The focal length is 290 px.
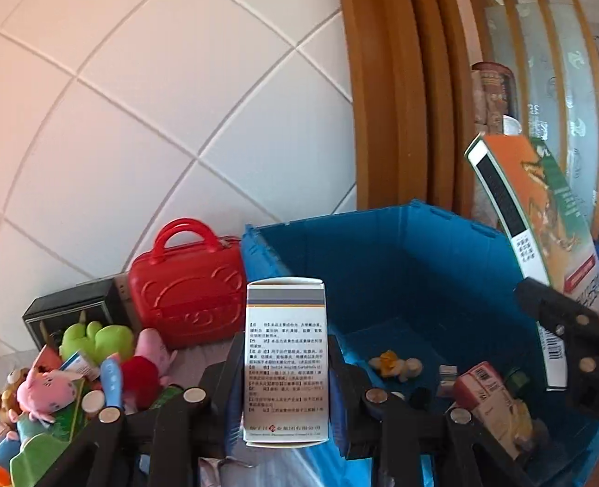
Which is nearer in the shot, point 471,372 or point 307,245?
point 471,372

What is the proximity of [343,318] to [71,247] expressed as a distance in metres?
0.715

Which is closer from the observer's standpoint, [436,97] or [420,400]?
[420,400]

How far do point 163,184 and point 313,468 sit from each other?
0.679m

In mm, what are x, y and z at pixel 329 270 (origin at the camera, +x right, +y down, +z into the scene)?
(62, 55, 586)

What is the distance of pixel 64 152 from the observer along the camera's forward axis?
1.627ft

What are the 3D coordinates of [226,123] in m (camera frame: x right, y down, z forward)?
(-0.178, -0.306, 0.657)

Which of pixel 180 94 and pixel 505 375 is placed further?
pixel 180 94

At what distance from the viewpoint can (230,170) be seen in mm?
697

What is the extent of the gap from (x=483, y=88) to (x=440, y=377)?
42.74 inches

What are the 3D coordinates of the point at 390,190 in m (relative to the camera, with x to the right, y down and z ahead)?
(0.264, -0.156, 0.790)

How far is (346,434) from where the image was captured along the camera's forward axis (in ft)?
0.208

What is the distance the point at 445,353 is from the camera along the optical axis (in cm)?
52.7

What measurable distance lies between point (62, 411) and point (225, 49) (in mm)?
866

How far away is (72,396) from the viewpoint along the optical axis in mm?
304

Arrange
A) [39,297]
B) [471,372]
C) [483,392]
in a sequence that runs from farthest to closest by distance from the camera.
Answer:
1. [39,297]
2. [471,372]
3. [483,392]

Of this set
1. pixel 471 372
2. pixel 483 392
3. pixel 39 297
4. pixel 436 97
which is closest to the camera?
pixel 483 392

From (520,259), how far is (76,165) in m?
0.796

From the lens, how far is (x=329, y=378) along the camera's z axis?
0.300 feet

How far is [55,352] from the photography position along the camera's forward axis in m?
0.443

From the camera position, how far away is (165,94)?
0.570 m

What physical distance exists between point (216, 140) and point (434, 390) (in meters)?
0.740

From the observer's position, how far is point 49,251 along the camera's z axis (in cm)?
53.5
